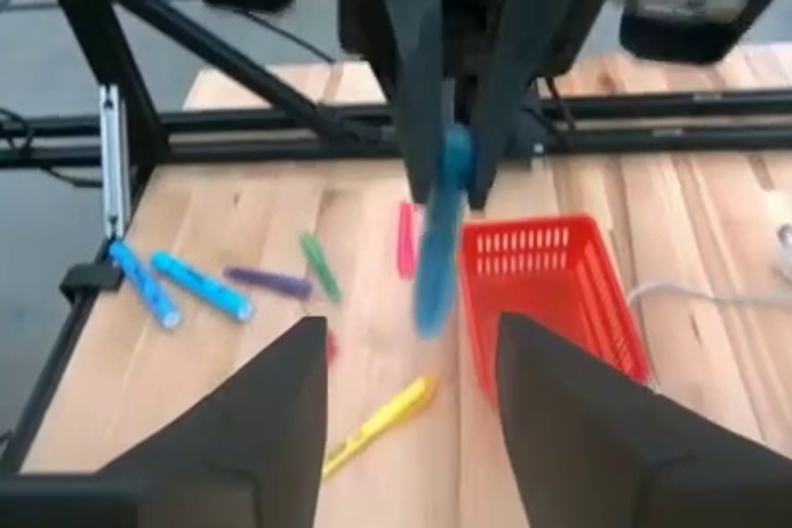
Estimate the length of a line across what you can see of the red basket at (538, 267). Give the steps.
Real size: about 12.3 cm
Opposite edges: (467, 314), (620, 292)
Apparent size = sqrt((620 - 467)^2 + (314 - 292)^2) = 155 px
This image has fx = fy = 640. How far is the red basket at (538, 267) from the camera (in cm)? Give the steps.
Distance from the camera = focal length * real size / apparent size = 640 * 12.3 / 155 = 50.8 cm
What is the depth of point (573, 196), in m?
0.617
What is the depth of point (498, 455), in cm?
45.6
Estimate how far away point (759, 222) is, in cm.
56.8
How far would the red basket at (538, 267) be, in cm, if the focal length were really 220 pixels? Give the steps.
Distance from the camera = focal length * real size / apparent size = 220 * 12.3 / 155 = 17.5 cm
